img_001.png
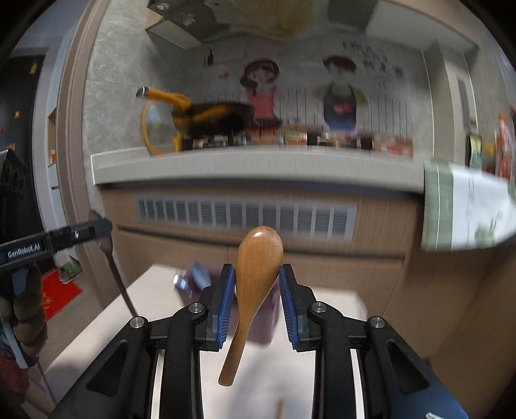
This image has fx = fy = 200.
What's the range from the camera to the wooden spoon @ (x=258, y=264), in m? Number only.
0.120

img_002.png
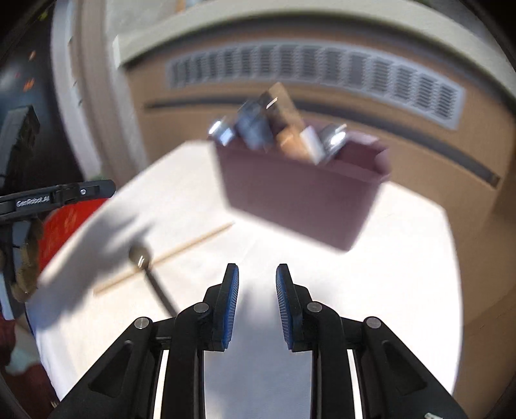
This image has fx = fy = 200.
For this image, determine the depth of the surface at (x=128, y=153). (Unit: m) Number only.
0.517

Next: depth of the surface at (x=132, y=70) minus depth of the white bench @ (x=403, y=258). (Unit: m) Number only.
0.178

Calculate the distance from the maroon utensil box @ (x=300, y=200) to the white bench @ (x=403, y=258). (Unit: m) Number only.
0.150

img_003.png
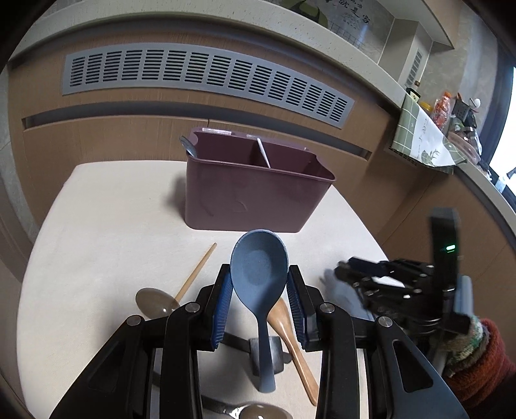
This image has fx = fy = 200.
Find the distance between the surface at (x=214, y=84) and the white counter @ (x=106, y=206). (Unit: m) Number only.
0.255

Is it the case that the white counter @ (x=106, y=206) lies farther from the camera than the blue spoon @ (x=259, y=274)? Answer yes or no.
yes

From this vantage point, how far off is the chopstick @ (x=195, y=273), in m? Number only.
0.204

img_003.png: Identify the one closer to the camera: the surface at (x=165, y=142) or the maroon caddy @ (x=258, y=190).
maroon caddy @ (x=258, y=190)

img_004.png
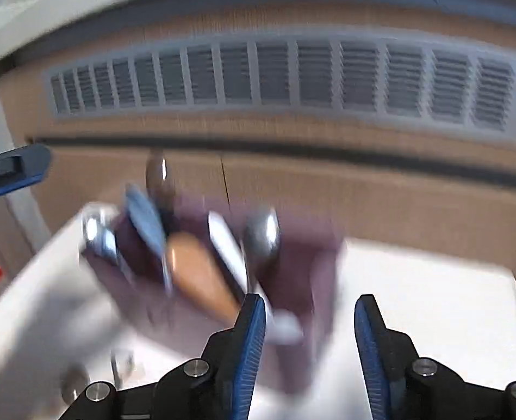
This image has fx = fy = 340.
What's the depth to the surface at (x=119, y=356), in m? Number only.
0.270

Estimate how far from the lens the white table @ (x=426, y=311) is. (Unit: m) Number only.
0.262

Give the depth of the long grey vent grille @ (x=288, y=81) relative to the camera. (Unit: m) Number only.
0.275

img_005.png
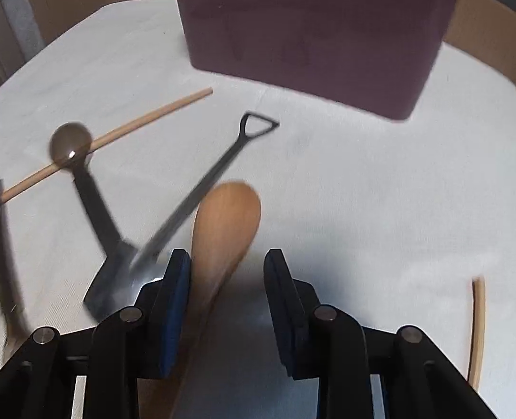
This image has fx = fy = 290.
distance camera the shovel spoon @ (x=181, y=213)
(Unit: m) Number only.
0.142

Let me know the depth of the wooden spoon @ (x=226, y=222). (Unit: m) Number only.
0.129

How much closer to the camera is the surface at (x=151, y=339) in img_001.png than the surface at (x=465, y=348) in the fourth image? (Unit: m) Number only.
0.159

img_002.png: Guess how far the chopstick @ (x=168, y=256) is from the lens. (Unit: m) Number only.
0.214

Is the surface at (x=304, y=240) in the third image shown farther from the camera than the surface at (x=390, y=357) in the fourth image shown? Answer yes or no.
yes

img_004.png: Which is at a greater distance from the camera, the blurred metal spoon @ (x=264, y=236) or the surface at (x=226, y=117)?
surface at (x=226, y=117)

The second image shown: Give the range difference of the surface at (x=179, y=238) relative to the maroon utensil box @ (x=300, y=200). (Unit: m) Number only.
0.042

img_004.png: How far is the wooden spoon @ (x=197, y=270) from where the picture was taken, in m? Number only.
0.213

